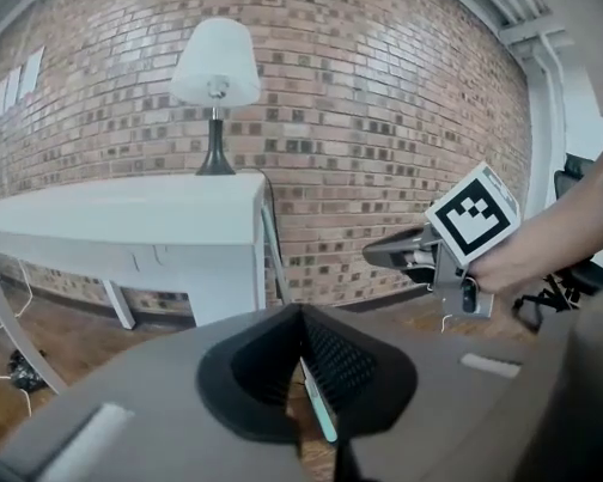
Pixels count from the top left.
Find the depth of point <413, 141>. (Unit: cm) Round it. 72 centimetres
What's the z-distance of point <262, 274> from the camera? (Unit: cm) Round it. 71 centimetres
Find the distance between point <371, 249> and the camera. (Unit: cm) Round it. 24 centimetres
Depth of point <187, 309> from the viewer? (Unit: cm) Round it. 79 centimetres
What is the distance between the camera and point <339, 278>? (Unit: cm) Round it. 90 centimetres
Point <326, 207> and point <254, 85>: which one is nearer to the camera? Point <254, 85>
